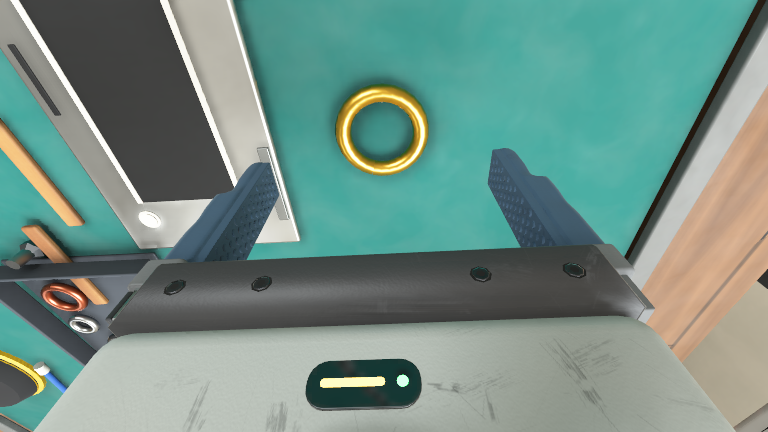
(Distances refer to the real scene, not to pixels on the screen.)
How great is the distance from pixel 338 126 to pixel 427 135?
0.188 ft

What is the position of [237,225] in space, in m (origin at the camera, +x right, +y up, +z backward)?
(-0.057, -0.004, -0.123)

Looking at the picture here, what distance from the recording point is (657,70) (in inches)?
7.43

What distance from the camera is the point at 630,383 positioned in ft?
0.163

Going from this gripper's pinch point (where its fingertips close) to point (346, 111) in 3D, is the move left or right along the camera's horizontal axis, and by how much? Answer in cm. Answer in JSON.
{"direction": "left", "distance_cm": 2.1}

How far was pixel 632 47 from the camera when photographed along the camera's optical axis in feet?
0.596

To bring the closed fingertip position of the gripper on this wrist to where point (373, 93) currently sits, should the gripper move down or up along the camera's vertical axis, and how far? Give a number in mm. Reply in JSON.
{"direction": "up", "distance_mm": 51}

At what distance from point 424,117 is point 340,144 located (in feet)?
0.186

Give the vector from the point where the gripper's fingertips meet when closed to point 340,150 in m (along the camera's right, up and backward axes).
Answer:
(-0.028, 0.022, -0.049)

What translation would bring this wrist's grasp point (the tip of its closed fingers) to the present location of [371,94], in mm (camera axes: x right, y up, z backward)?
(-6, 50, -25)

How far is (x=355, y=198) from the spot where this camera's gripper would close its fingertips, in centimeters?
8.3

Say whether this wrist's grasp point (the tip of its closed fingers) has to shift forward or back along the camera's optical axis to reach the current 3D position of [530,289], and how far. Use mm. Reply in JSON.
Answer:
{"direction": "back", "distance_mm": 95}

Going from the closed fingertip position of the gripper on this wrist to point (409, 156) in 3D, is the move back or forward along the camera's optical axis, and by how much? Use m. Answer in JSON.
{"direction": "forward", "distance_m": 0.049}

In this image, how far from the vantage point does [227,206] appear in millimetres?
125

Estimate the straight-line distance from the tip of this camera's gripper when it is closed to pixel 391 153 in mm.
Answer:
63

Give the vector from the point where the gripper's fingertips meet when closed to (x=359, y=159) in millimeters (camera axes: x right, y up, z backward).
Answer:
(-15, 16, -50)

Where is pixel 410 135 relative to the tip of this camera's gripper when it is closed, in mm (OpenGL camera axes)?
(20, 32, -51)

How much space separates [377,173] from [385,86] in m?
0.057

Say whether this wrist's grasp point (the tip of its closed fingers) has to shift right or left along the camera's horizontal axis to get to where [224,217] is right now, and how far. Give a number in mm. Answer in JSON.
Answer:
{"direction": "left", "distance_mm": 59}

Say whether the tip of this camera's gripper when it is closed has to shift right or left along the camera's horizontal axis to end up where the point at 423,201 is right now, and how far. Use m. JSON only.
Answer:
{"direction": "right", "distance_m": 0.032}
